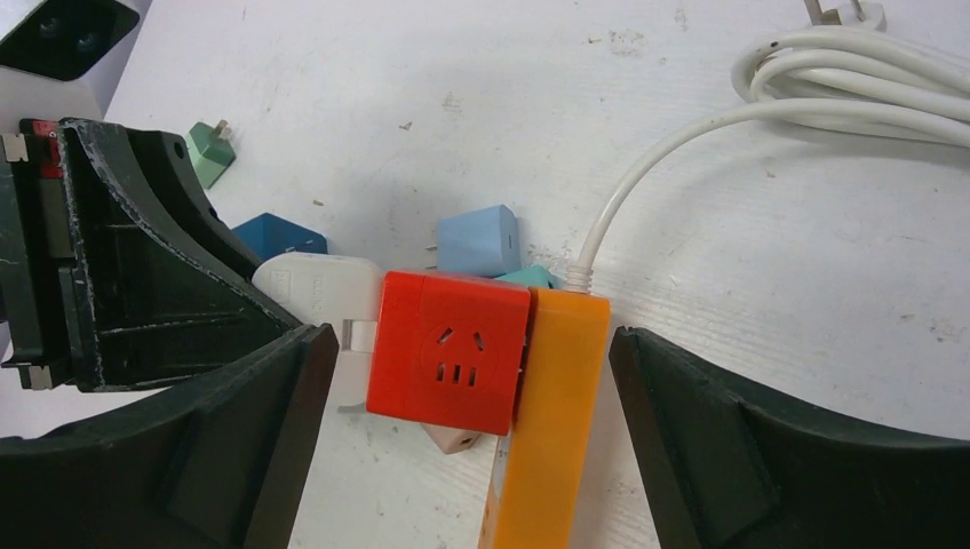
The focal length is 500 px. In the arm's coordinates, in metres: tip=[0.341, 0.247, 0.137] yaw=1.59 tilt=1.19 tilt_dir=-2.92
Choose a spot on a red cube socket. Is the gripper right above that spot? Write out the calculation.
Red cube socket: pixel (453, 320)
Going straight down, the gripper lands at: (538, 353)
Gap right in the picture ≈ -0.027 m
Gap up in the picture ≈ 0.012 m
Picture right, in the arm's axes = (cos(yaw), sin(yaw)) = (cos(1.59), sin(1.59)) = (-0.019, 1.000)
Picture up, in the arm's axes = (-sin(yaw), cos(yaw)) = (-1.000, -0.019)
Move = gap right × picture right + gap up × picture up = -0.027 × (-0.019, 1.000) + 0.012 × (-1.000, -0.019) = (-0.011, -0.027) m
New position = tip + move = (0.341, 0.247) + (-0.011, -0.027) = (0.330, 0.220) m
Distance to move = √((-0.011)² + (-0.027)²) = 0.029 m
Lined up (within 0.02 m)? 0.029 ≥ 0.02, so no
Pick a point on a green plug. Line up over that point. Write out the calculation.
Green plug: pixel (207, 140)
Going straight down, the gripper lands at: (538, 353)
Gap right in the picture ≈ -0.319 m
Gap up in the picture ≈ 0.205 m
Picture right, in the arm's axes = (cos(yaw), sin(yaw)) = (cos(1.59), sin(1.59)) = (-0.019, 1.000)
Picture up, in the arm's axes = (-sin(yaw), cos(yaw)) = (-1.000, -0.019)
Move = gap right × picture right + gap up × picture up = -0.319 × (-0.019, 1.000) + 0.205 × (-1.000, -0.019) = (-0.199, -0.323) m
New position = tip + move = (0.341, 0.247) + (-0.199, -0.323) = (0.142, -0.076) m
Distance to move = √((-0.199)² + (-0.323)²) = 0.379 m
Lined up before the move (within 0.02 m)? 0.379 ≥ 0.02, so no
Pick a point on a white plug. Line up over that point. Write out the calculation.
White plug: pixel (325, 286)
Going straight down, the gripper lands at: (538, 353)
Gap right in the picture ≈ -0.078 m
Gap up in the picture ≈ 0.028 m
Picture right, in the arm's axes = (cos(yaw), sin(yaw)) = (cos(1.59), sin(1.59)) = (-0.019, 1.000)
Picture up, in the arm's axes = (-sin(yaw), cos(yaw)) = (-1.000, -0.019)
Move = gap right × picture right + gap up × picture up = -0.078 × (-0.019, 1.000) + 0.028 × (-1.000, -0.019) = (-0.027, -0.079) m
New position = tip + move = (0.341, 0.247) + (-0.027, -0.079) = (0.314, 0.168) m
Distance to move = √((-0.027)² + (-0.079)²) = 0.083 m
Lined up before the move (within 0.02 m)? 0.083 ≥ 0.02, so no
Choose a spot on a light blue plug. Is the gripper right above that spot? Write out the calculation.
Light blue plug: pixel (476, 233)
Going straight down, the gripper lands at: (538, 353)
Gap right in the picture ≈ -0.054 m
Gap up in the picture ≈ 0.075 m
Picture right, in the arm's axes = (cos(yaw), sin(yaw)) = (cos(1.59), sin(1.59)) = (-0.019, 1.000)
Picture up, in the arm's axes = (-sin(yaw), cos(yaw)) = (-1.000, -0.019)
Move = gap right × picture right + gap up × picture up = -0.054 × (-0.019, 1.000) + 0.075 × (-1.000, -0.019) = (-0.074, -0.055) m
New position = tip + move = (0.341, 0.247) + (-0.074, -0.055) = (0.267, 0.192) m
Distance to move = √((-0.074)² + (-0.055)²) = 0.092 m
Lined up (within 0.02 m)? 0.092 ≥ 0.02, so no
